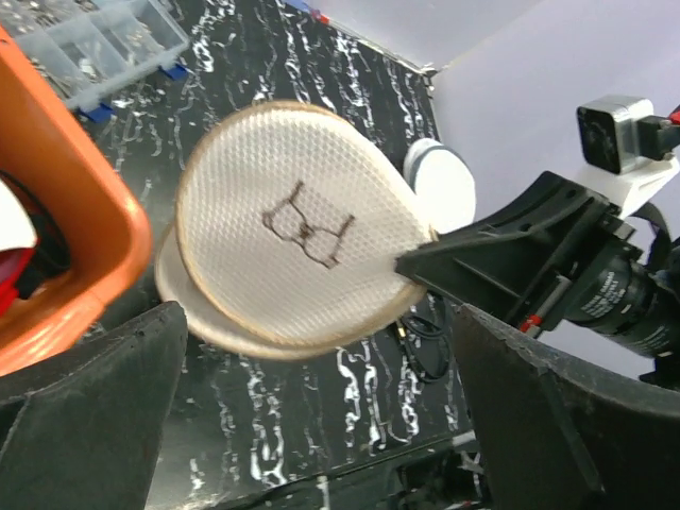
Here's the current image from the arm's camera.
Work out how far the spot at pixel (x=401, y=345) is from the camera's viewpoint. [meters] 0.667
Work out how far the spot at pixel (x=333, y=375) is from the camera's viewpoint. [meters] 0.564
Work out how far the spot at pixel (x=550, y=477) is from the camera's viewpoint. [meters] 0.087
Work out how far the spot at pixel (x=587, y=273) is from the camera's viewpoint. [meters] 0.275
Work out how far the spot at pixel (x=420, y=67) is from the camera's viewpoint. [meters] 1.008
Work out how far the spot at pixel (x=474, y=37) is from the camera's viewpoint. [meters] 0.956
